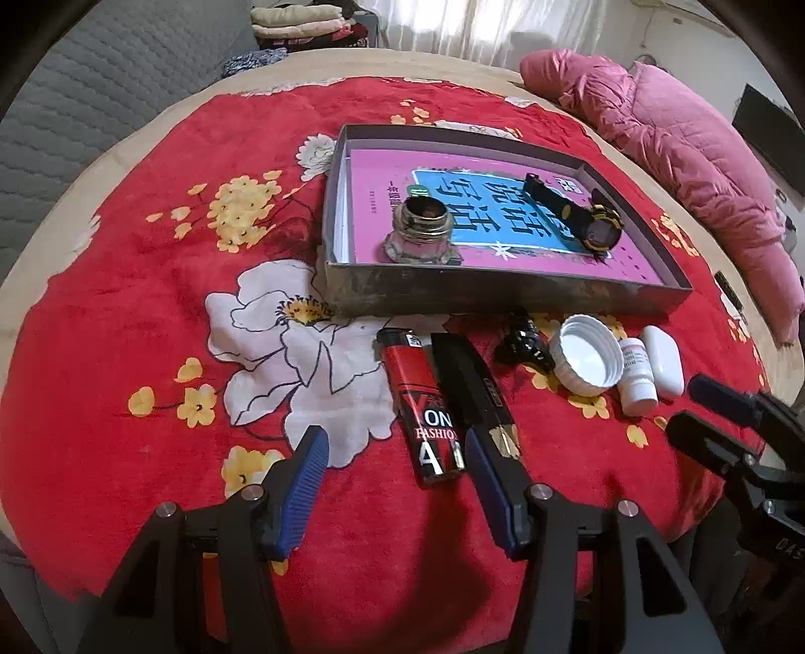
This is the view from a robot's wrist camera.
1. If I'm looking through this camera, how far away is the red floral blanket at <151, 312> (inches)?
5.6 in from the camera.
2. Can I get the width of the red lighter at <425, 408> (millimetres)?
I'd say 22 mm.
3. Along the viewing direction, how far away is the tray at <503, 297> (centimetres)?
Depth: 16.6 cm.
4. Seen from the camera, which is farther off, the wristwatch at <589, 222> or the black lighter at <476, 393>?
The wristwatch is further.
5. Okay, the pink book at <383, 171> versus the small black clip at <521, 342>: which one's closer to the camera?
The small black clip is closer to the camera.
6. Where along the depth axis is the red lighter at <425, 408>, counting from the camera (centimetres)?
About 13.6 cm from the camera.
